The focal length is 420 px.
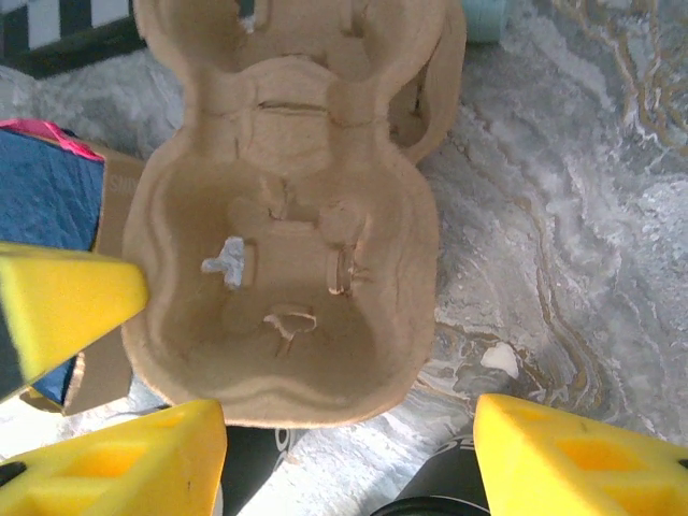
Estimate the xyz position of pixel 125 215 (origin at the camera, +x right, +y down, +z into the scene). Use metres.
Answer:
(-0.168, -0.033, 0.318)

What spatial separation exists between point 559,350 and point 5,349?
244mm

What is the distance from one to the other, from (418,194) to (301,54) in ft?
0.255

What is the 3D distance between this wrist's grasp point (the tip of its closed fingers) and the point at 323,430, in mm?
216

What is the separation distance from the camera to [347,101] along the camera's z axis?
143 millimetres

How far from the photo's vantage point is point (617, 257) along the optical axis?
221 mm

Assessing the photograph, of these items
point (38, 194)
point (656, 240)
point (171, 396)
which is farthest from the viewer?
point (38, 194)

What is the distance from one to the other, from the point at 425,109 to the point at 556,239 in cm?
10.3

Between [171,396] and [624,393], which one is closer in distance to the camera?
[171,396]

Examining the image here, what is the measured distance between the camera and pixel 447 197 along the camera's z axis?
0.256 meters

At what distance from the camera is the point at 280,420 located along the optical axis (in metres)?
0.140

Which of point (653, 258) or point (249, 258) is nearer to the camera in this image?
point (249, 258)

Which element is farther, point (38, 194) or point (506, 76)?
point (38, 194)

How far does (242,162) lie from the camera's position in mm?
145

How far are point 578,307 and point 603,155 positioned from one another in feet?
0.273

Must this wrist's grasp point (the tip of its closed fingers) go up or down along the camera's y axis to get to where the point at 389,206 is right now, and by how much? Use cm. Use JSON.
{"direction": "up", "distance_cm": 5.3}

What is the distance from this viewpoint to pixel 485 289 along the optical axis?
248 millimetres

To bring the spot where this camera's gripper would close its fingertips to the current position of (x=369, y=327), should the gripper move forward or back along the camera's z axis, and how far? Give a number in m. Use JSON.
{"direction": "forward", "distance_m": 0.056}

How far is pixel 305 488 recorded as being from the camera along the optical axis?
29.8 centimetres

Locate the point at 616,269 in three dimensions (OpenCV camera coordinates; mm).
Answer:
(144, 6, 221)

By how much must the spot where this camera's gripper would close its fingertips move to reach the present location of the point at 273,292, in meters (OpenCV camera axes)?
(-0.029, -0.022, 0.068)

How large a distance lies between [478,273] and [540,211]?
0.049 metres

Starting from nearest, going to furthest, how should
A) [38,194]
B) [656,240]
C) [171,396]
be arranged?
[171,396] → [656,240] → [38,194]

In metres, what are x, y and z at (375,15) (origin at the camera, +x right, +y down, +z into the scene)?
(0.011, -0.092, 0.157)

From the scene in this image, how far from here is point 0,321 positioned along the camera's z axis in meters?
0.109

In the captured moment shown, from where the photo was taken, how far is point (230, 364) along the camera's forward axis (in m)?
0.148
